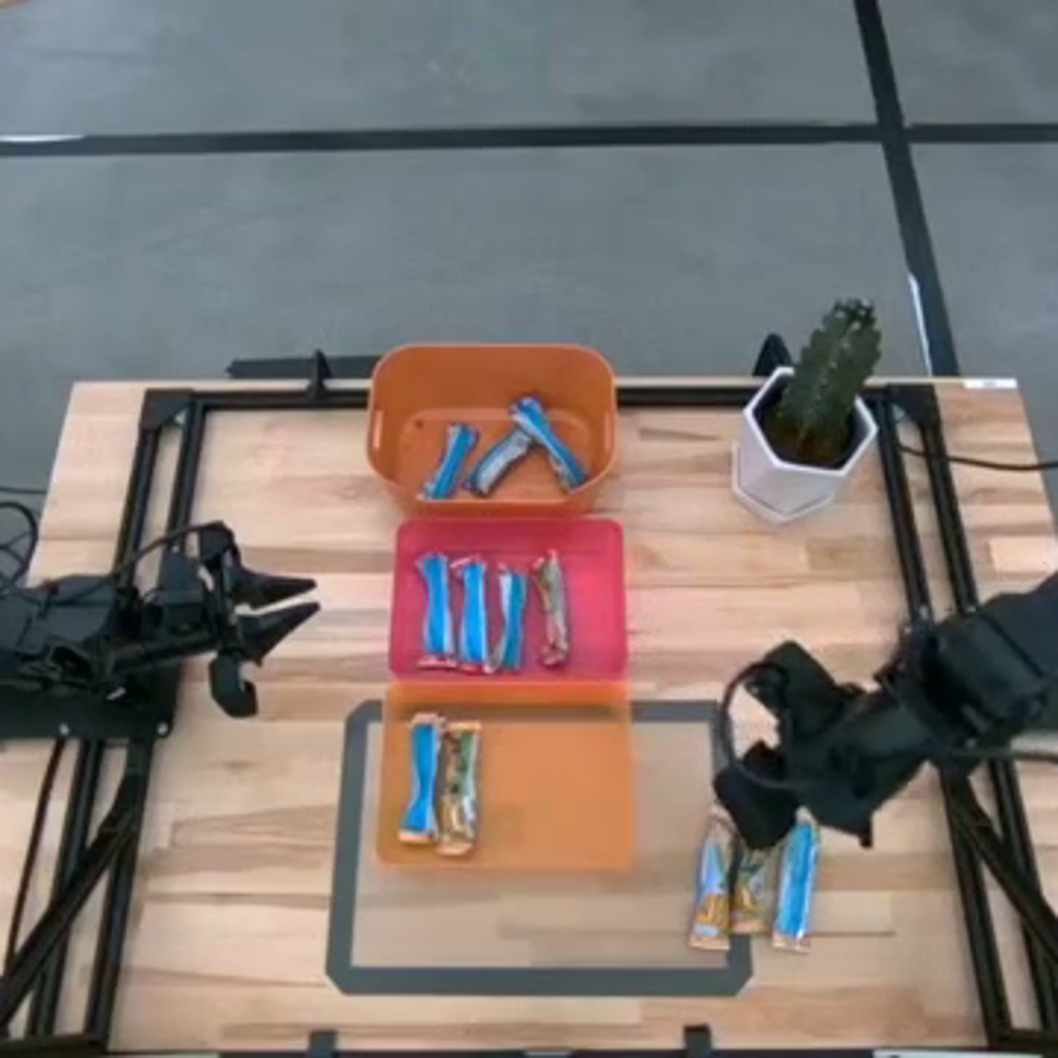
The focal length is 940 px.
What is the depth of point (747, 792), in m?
0.65
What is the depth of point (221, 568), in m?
0.90
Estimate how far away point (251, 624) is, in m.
0.85
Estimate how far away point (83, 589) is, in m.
0.78
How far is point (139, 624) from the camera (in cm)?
84.9
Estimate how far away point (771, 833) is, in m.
0.65
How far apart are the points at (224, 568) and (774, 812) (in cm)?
54.7
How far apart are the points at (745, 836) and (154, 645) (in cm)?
53.7
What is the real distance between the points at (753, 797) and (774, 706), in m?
0.07
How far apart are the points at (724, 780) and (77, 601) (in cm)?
54.0
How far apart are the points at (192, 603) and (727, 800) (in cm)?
47.1
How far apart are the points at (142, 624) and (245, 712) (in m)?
0.12
